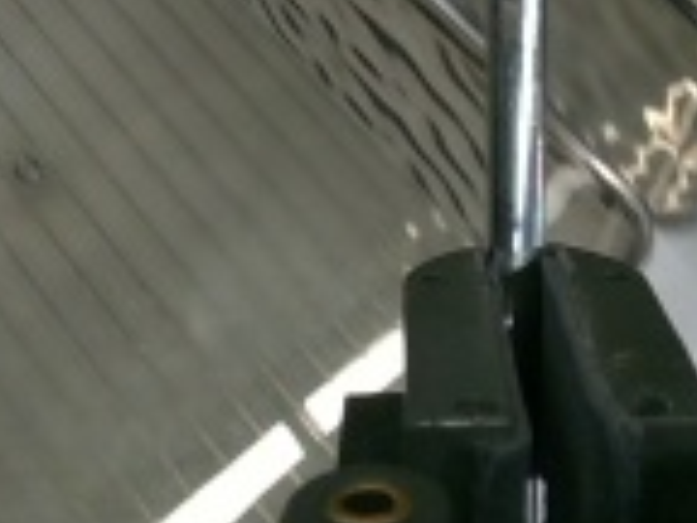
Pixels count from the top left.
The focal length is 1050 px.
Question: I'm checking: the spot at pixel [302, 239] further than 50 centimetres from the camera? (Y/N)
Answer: N.

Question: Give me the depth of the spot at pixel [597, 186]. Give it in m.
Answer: The depth is 0.189 metres.

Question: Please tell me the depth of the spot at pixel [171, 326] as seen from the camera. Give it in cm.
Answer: The spot at pixel [171, 326] sits about 25.8 centimetres away.

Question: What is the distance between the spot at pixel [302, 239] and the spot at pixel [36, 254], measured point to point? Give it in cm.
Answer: 6.6 centimetres

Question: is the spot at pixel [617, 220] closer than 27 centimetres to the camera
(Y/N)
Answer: Y.

